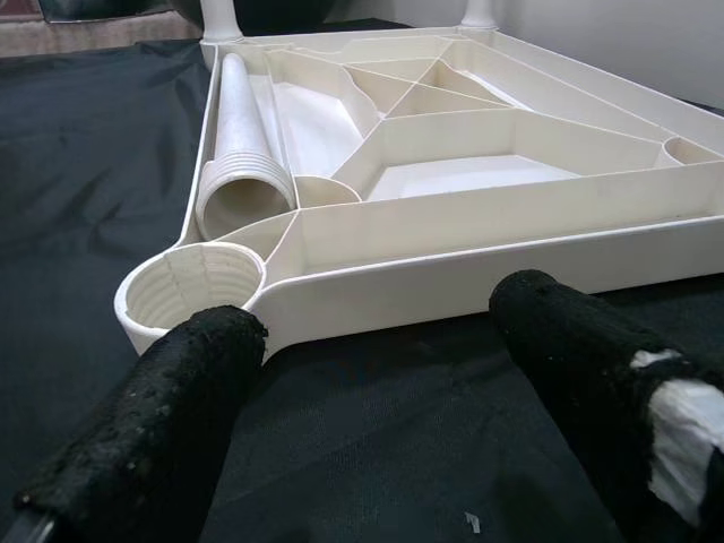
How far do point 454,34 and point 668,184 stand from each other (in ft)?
1.403

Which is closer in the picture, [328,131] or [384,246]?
[384,246]

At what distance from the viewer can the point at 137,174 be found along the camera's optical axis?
0.327 m

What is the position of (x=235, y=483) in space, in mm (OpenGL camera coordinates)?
(-42, -67, -144)

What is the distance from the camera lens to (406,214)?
21.6 centimetres

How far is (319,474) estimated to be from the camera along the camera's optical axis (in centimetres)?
14.6

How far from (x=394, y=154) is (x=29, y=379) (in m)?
0.241

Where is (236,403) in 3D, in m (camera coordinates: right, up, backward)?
(-0.025, -0.025, -0.085)

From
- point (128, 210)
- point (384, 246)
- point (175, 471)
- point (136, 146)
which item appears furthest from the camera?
point (136, 146)

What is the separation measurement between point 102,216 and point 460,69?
1.370 feet

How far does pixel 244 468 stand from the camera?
0.148 m

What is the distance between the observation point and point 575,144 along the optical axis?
0.309 metres

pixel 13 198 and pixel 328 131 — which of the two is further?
pixel 328 131

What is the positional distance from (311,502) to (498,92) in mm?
437

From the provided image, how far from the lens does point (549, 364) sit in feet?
0.274

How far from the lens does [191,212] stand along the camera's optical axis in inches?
8.02

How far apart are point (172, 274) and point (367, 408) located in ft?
0.295

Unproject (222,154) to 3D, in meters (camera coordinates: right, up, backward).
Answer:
(-0.075, 0.058, -0.233)

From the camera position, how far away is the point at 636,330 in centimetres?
6.9

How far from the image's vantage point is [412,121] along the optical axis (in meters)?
0.318

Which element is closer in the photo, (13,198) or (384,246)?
(384,246)

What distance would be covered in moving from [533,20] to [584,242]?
52.5 cm

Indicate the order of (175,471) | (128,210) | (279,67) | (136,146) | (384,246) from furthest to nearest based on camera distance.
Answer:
(279,67)
(136,146)
(128,210)
(384,246)
(175,471)
